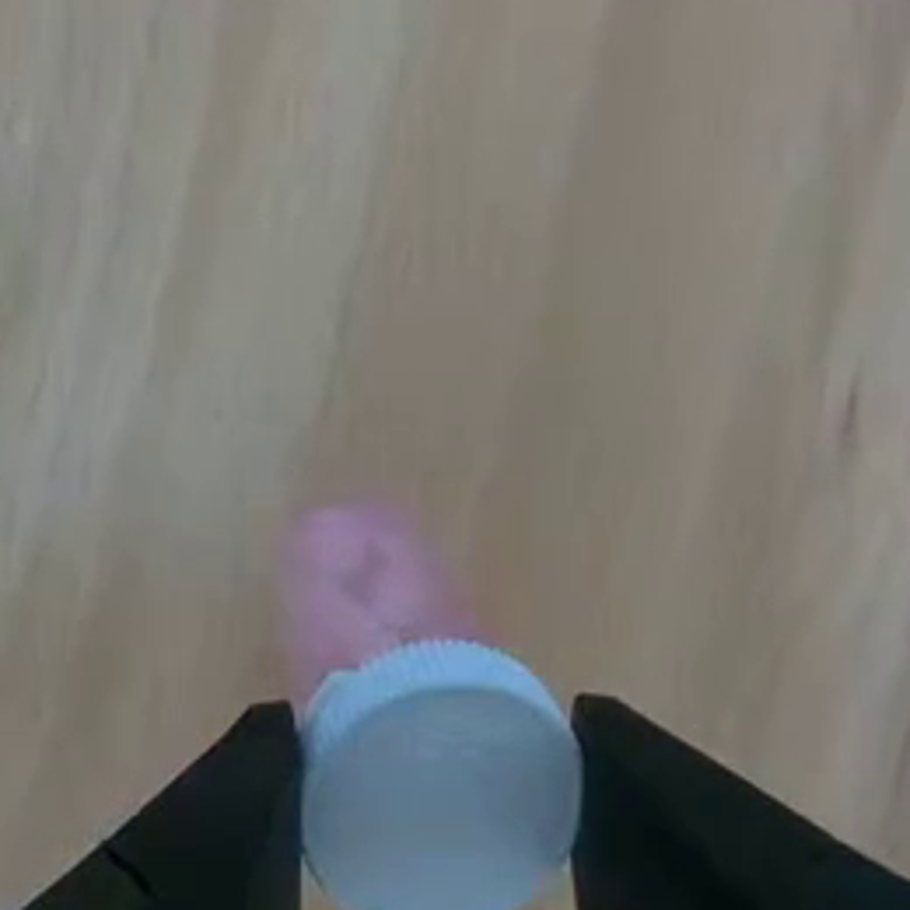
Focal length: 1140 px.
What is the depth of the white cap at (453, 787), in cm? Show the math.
Actual span ≈ 2.3 cm
Opposite edges: (306, 787), (579, 787)
Apparent span = 579 − 306 = 273 px
Distance from the camera = focal length × actual span ÷ apparent span = 1140 × 2.3 ÷ 273 = 9.6 cm
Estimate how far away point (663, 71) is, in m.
0.164
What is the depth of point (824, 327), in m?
0.315
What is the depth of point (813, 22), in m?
0.165
